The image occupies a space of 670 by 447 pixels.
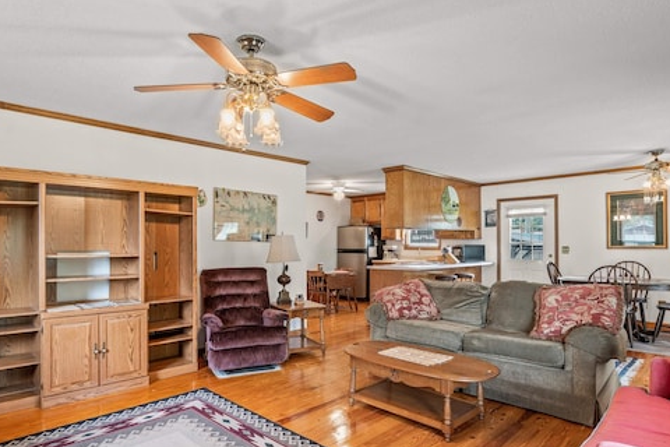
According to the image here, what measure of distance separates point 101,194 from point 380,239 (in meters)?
5.90

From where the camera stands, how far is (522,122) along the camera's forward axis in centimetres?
399

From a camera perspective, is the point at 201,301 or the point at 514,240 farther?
the point at 514,240

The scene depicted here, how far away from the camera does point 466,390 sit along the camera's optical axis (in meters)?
3.41

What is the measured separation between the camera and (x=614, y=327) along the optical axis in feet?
9.61

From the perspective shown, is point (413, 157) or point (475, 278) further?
point (475, 278)

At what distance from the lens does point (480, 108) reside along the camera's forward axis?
11.7 feet

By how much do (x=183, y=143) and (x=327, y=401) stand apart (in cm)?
304

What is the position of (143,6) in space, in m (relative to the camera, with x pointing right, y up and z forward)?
(-0.92, 1.03, 1.99)

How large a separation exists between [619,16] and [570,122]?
79.3 inches

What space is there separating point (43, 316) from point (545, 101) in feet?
14.0

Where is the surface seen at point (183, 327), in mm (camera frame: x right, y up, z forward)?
(-1536, -1058, 4031)

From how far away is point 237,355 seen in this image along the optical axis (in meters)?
3.76

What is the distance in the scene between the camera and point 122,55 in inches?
98.4

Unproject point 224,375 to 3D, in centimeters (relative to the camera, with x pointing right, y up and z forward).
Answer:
(-105, -144, 376)

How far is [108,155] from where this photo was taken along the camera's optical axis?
3888mm

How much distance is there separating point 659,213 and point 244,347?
620 cm

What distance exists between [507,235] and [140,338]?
6.55 meters

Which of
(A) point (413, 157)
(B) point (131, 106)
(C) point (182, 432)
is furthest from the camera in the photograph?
(A) point (413, 157)

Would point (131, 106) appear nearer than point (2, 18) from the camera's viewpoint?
No

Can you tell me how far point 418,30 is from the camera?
226 cm

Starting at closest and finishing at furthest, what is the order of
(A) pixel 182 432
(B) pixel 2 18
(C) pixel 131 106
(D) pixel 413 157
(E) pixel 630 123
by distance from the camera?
(B) pixel 2 18
(A) pixel 182 432
(C) pixel 131 106
(E) pixel 630 123
(D) pixel 413 157

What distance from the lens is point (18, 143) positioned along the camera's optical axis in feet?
11.1
